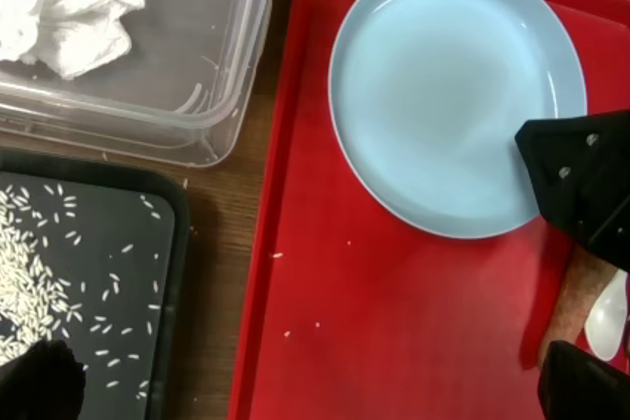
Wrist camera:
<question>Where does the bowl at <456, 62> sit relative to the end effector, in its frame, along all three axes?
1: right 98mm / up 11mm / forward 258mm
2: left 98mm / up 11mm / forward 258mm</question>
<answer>1</answer>
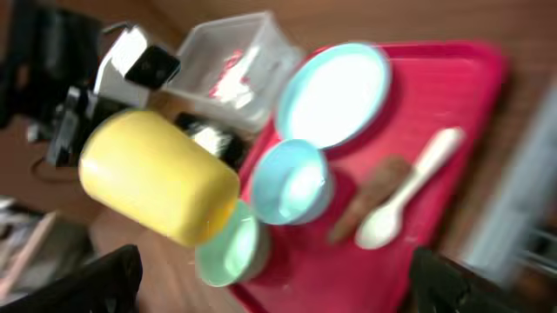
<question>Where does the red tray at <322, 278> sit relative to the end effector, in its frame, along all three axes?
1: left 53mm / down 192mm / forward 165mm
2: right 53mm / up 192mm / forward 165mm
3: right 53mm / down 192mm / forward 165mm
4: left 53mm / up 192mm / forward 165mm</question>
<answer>3</answer>
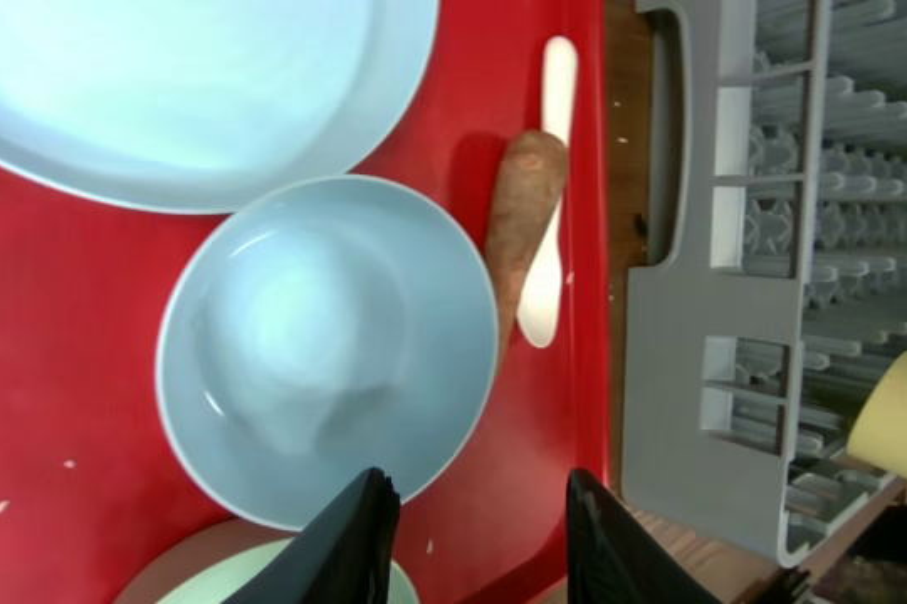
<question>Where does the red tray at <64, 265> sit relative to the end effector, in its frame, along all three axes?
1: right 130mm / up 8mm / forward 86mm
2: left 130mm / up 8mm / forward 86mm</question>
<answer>2</answer>
